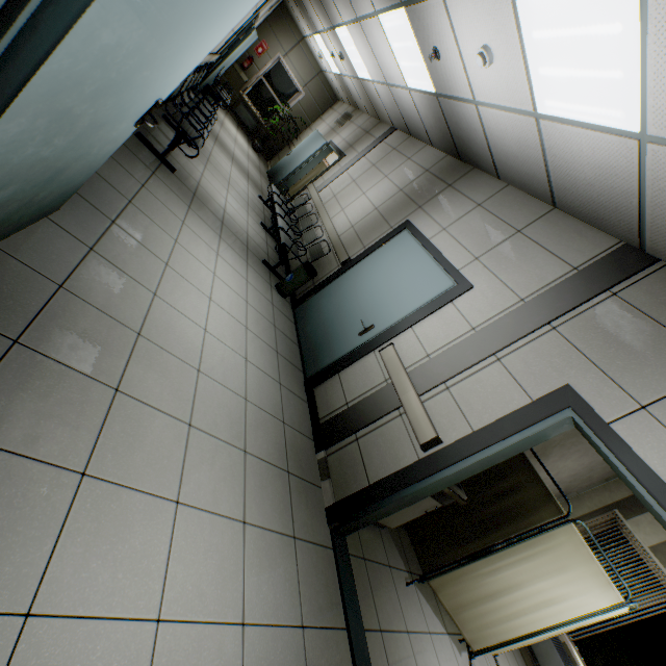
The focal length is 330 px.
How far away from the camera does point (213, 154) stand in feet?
21.5

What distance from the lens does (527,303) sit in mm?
2955

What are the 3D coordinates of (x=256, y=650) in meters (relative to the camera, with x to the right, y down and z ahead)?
(-0.39, 1.63, 1.71)

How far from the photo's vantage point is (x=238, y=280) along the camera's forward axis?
4.15 meters

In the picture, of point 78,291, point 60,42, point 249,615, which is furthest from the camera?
point 78,291

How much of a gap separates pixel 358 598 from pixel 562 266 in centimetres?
329

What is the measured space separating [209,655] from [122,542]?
655 millimetres

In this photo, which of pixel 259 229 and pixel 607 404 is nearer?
pixel 607 404

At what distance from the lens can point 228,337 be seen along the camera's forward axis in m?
3.19

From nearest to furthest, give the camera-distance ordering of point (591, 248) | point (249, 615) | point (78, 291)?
point (249, 615) < point (78, 291) < point (591, 248)

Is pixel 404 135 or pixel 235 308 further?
pixel 404 135

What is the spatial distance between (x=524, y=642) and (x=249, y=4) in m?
5.92

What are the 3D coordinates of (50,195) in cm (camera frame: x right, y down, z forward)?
(-149, -73, 176)

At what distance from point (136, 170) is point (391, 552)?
4863 millimetres

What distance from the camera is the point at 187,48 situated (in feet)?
4.95

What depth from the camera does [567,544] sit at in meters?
3.12

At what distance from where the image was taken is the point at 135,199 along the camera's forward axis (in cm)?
319

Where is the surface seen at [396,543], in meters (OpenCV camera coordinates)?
(0.72, 2.36, 3.73)

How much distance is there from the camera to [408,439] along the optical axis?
9.47 feet

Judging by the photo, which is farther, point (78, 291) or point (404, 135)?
point (404, 135)

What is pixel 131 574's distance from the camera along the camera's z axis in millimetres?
1436

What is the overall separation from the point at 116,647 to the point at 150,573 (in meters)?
0.26

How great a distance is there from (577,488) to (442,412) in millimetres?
4733
